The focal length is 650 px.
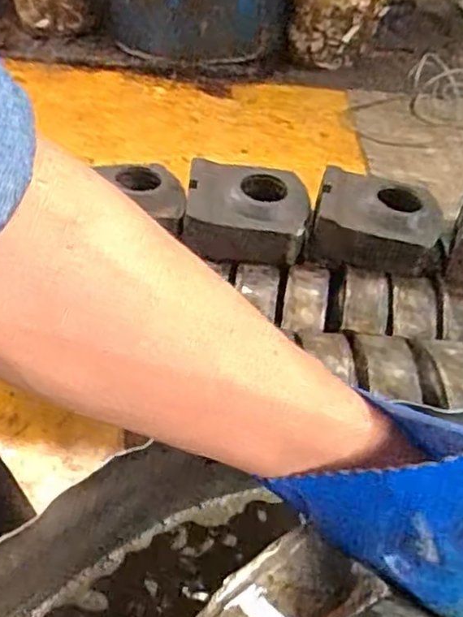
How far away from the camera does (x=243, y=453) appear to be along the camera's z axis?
299mm

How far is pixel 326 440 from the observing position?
11.69 inches

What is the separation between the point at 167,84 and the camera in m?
2.170

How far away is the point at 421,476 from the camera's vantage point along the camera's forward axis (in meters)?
0.286

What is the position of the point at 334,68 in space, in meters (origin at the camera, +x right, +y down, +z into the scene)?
(0.339, -0.797, 2.392)

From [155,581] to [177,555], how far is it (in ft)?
0.091

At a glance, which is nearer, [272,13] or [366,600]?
[366,600]

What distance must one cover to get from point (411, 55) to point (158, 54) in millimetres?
844

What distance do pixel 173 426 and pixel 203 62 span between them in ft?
7.311

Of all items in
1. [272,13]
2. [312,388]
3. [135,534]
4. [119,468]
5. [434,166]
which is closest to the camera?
[312,388]

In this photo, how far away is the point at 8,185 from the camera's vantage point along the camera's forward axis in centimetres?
21.8

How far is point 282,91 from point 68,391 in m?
1.988

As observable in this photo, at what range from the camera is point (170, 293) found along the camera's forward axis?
0.255 metres

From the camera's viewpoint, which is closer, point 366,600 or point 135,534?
point 366,600

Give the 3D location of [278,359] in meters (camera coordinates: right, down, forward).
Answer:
(0.020, 0.024, 0.286)

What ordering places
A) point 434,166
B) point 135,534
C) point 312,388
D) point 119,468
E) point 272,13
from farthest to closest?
point 272,13, point 434,166, point 135,534, point 119,468, point 312,388

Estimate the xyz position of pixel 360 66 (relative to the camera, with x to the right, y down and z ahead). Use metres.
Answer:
(0.421, -0.793, 2.365)

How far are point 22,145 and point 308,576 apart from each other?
0.244m

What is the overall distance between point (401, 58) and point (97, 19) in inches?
41.34

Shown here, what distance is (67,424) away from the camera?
3.248 ft

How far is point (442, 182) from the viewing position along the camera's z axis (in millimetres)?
1858

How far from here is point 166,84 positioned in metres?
2.162
